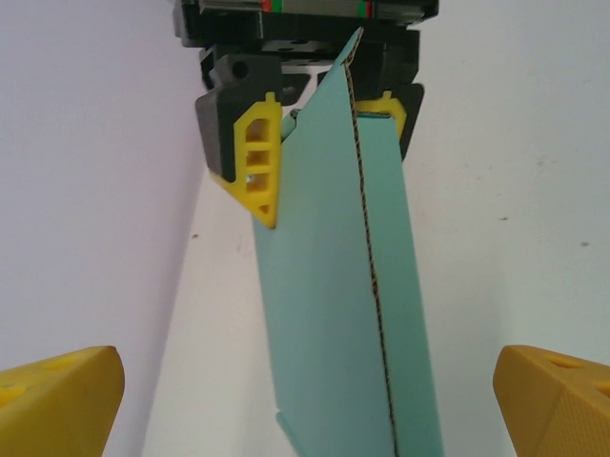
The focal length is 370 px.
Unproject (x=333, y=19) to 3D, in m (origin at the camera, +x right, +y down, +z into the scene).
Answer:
(0.011, -0.075, 0.133)

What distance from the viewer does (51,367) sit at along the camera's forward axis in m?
0.079

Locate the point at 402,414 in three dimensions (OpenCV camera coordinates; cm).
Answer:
(2.6, 4.8, 9.6)

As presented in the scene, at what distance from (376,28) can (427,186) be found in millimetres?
174

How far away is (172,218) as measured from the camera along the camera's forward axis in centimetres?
52.0

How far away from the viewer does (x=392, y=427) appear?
0.315ft

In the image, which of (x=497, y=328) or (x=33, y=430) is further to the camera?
(x=497, y=328)

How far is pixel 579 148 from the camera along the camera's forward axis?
8.87 inches

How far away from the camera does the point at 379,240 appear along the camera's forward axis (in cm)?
9.8

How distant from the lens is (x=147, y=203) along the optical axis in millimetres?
496

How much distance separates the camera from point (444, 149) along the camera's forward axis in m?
0.294

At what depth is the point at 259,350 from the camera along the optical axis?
1.230 ft

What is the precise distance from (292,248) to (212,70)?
6.9cm

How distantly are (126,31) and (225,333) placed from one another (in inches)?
16.41

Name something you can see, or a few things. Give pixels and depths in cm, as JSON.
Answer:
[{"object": "card", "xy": [334, 286], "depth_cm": 11.5}]

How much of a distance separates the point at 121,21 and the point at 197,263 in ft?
1.113

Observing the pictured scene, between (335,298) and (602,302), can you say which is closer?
(335,298)

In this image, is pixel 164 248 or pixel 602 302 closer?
pixel 602 302
